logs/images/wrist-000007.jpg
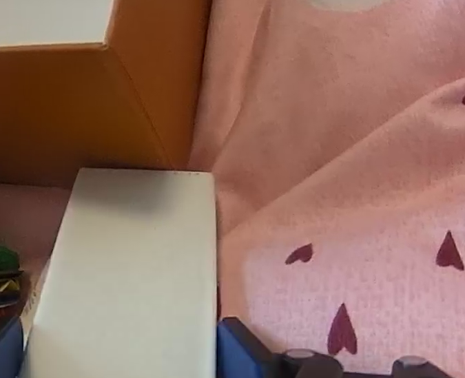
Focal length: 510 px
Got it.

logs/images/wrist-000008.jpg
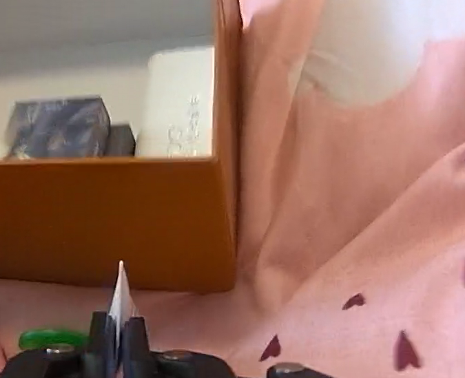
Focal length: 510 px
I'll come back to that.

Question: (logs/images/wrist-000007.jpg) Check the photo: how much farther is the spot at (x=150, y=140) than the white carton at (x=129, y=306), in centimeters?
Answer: 4.7 cm

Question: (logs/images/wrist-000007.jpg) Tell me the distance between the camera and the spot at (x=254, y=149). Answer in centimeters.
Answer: 22.2 cm

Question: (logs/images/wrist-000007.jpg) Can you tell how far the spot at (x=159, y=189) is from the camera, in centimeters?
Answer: 18.9 cm

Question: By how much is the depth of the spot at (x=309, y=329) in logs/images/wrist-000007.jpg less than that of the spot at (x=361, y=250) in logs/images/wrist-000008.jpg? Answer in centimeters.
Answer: 7.5 cm

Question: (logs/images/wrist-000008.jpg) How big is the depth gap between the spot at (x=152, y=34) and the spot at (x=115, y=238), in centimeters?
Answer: 16.4 cm

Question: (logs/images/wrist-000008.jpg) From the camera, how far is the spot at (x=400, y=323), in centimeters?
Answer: 17.3 cm

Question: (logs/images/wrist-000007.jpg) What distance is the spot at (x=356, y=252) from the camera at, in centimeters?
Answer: 15.6 cm

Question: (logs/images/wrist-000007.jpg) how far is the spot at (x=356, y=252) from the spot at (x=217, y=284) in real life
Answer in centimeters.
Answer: 4.5 cm

